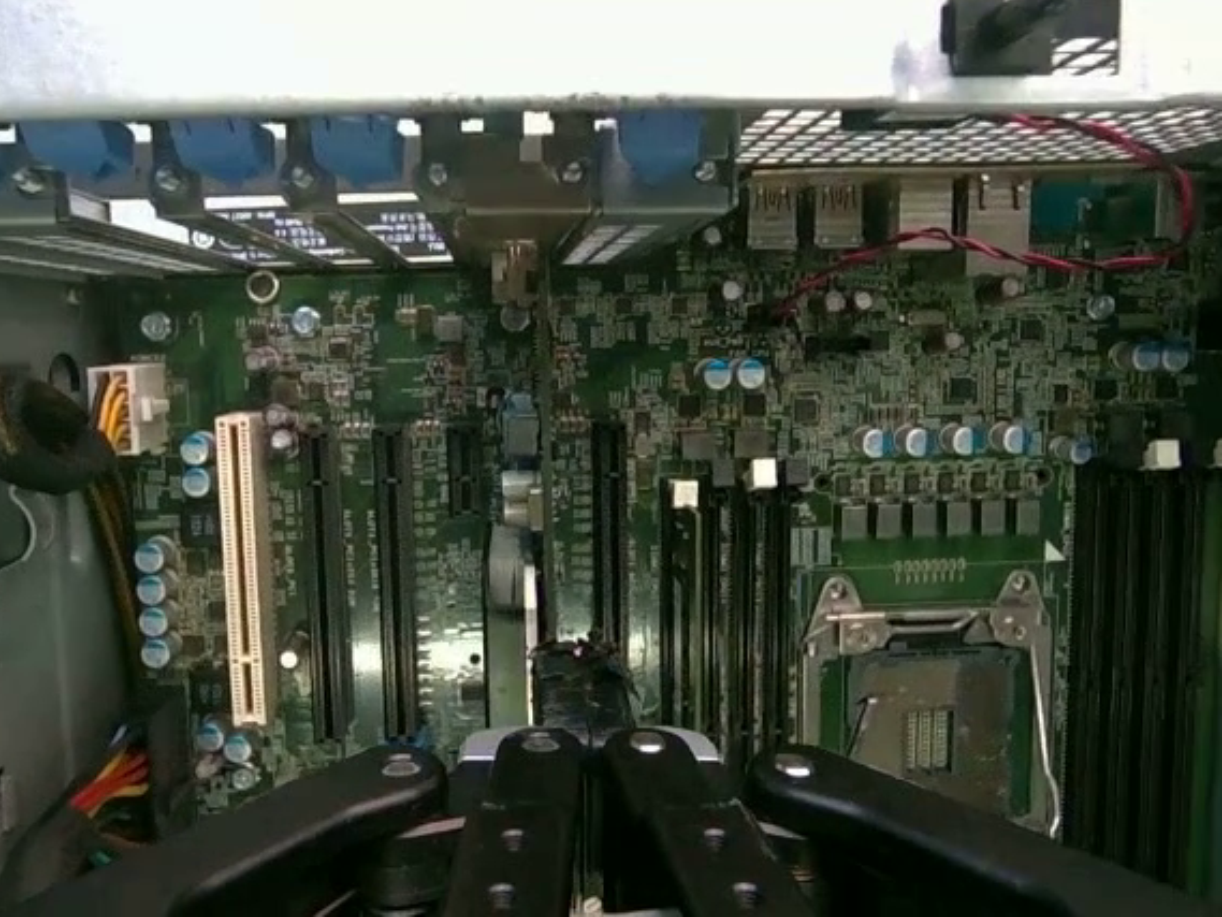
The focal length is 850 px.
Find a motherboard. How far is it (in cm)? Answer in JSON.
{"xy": [799, 510], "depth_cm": 24.5}
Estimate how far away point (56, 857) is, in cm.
18.8
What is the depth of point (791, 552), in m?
0.246
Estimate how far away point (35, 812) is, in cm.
20.0
